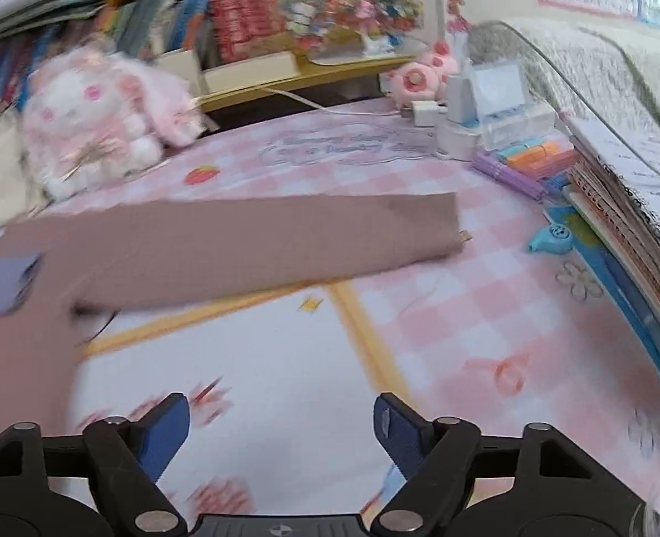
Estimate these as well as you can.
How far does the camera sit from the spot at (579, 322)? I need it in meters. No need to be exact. About 0.23m from the camera.
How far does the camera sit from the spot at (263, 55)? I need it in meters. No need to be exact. I'd estimate 0.52m.
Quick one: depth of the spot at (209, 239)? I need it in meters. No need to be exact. Somewhere near 0.32m.
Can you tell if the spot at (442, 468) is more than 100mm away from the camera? no
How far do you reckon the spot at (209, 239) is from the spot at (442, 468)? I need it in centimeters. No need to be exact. The distance is about 29cm.
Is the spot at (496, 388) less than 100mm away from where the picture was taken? no
